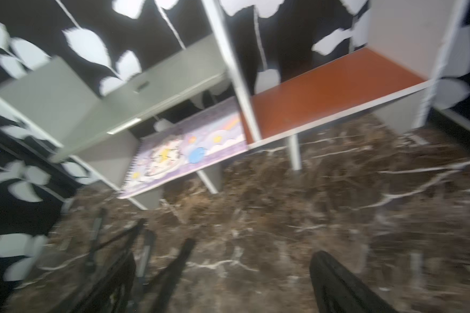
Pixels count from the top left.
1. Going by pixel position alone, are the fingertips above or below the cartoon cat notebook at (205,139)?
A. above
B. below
B.
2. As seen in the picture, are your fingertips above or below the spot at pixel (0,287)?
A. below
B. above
B.
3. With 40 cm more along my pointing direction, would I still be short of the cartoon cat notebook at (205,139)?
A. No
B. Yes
A.
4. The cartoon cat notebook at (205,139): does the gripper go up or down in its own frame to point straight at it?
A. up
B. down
B.
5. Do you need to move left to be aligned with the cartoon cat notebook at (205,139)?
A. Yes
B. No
A.
